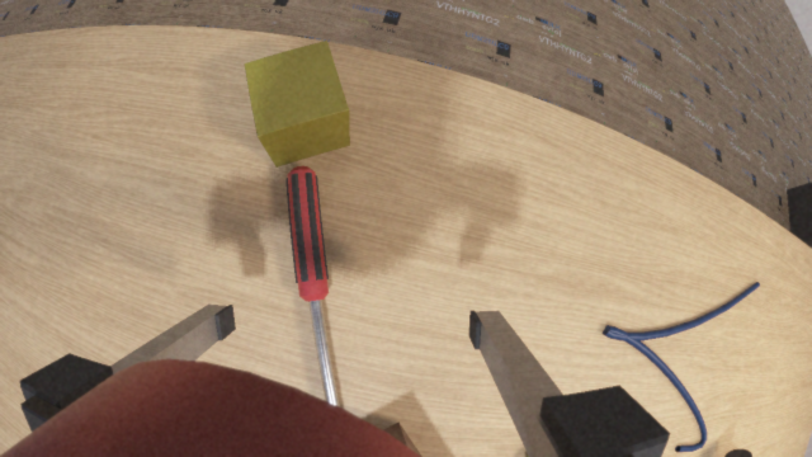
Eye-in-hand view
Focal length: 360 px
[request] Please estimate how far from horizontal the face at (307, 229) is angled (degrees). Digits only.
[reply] 9
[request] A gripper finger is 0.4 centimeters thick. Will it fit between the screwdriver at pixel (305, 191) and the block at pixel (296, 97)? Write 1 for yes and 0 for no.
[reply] 1
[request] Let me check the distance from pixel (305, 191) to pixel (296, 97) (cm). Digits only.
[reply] 4.8
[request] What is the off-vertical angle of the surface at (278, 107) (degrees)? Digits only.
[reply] 90
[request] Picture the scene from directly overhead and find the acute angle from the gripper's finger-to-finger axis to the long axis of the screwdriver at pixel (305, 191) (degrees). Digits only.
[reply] 81
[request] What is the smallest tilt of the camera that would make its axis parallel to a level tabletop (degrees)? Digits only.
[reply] 78
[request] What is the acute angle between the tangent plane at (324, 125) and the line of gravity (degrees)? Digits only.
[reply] 0
